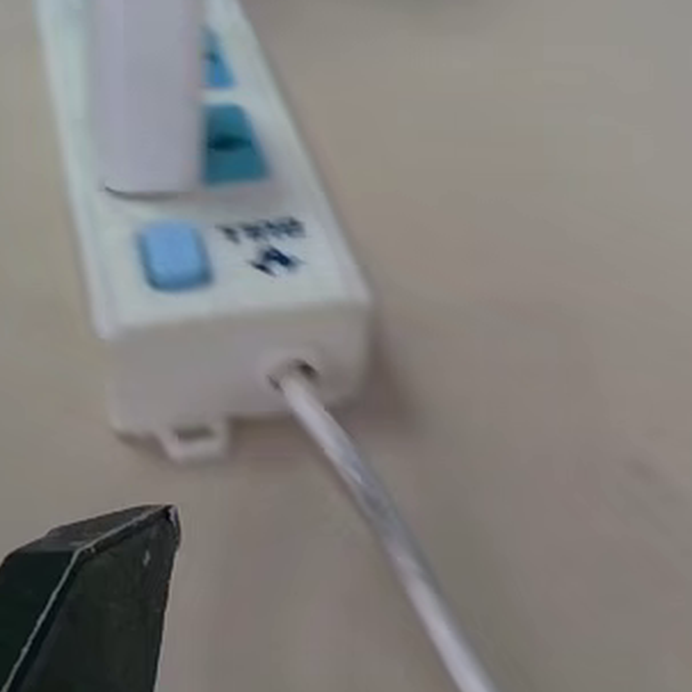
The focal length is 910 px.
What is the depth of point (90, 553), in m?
0.08
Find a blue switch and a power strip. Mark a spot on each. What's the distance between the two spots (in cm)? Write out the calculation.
Blue switch: at (172, 247), depth ≈ 20.1 cm
Power strip: at (222, 286), depth ≈ 20.1 cm
Offset in the image plane ≈ 1.4 cm
Depth offset = 20.1 − 20.1 = 0.0 cm
Total distance = √(offset in the image plane² + depth offset²) = √(1.4² + 0.0²) = 1.4 cm
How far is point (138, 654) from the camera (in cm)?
8.9
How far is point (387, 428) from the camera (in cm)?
23.4
